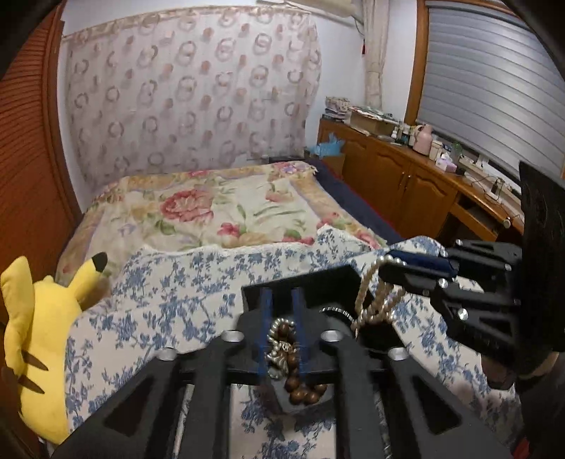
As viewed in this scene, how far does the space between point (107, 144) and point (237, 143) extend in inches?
47.68

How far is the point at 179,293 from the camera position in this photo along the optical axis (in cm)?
50.5

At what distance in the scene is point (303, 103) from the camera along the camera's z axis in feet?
5.737

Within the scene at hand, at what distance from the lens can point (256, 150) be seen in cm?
192.9

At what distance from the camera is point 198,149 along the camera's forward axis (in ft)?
5.558

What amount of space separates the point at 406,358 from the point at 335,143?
1.924 m

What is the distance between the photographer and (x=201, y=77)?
4.282 ft

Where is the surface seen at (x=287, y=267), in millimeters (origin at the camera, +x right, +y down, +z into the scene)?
(15, 80, 643)

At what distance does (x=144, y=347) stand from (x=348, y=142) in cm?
193.8

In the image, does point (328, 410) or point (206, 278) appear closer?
point (328, 410)

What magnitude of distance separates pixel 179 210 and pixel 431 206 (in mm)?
1424

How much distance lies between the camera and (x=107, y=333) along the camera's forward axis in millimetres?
187

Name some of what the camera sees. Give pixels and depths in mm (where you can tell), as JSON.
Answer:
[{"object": "black tray", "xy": [300, 278], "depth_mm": 224}, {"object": "silver bead chain", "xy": [280, 347]}, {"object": "flowered quilt", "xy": [219, 211], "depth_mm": 898}, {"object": "yellow Pikachu plush", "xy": [38, 339]}]

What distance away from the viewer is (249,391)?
0.174 m

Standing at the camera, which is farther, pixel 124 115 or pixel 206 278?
pixel 124 115

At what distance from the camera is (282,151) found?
2.018 m

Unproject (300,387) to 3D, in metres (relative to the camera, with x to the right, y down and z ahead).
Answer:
(0.017, 0.139, 0.171)

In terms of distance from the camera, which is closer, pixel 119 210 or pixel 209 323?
pixel 209 323
